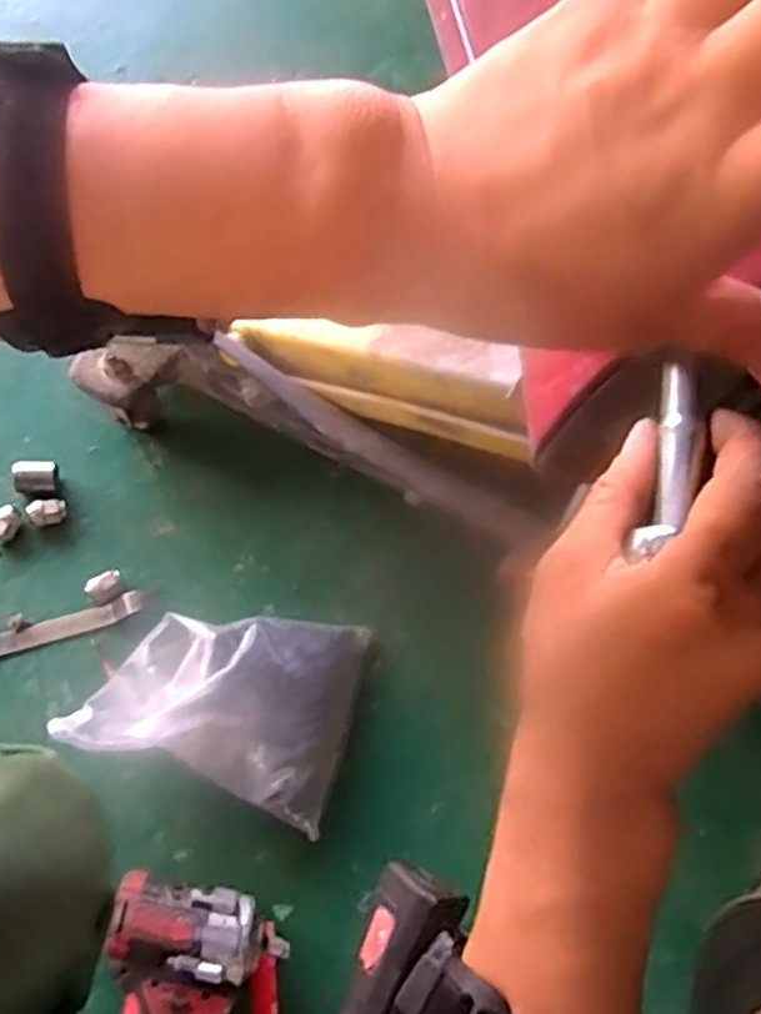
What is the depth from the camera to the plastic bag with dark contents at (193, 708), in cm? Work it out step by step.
Edge pixels: (47, 723), (320, 831)
Physical size parallel to the image plane ≈ 24.7 cm
Apparent size = √((320 − 47)² + (831 − 723)²) = 294 px
Focal length ≈ 860 px
Depth = focal length × physical size / apparent size = 860 × 24.7 / 294 = 72.3 cm
